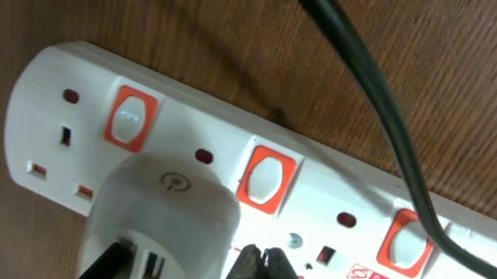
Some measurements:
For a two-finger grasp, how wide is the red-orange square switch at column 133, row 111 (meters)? ~0.016 m
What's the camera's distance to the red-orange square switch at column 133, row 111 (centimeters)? ~12.9 cm
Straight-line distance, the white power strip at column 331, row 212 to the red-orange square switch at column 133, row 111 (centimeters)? ~7.9 cm
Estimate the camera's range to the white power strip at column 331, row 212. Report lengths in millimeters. ~124 mm
